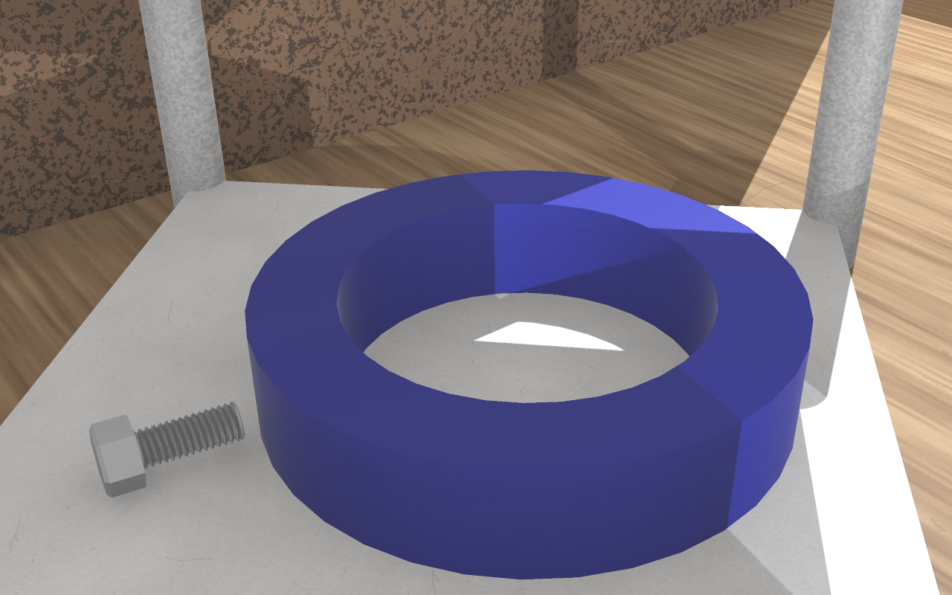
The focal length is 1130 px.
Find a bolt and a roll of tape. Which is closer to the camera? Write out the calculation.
Bolt: pixel (157, 444), depth ≈ 21.3 cm
Roll of tape: pixel (532, 457), depth ≈ 18.3 cm
Comparison: 18.3 < 21.3
Answer: roll of tape
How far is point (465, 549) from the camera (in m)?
0.191
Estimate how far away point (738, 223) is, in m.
0.250
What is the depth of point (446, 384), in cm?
24.1
